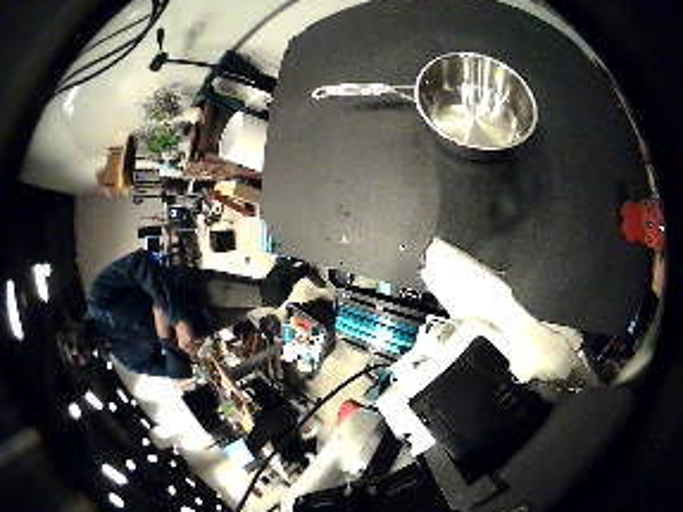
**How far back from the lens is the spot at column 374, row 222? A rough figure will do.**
14 in.

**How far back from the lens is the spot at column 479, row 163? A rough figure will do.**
9 in.

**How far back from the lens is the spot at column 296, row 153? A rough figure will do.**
18 in.

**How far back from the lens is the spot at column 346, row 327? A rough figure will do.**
21 in.

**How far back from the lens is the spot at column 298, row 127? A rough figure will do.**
17 in.

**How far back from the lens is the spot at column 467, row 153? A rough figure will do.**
8 in.

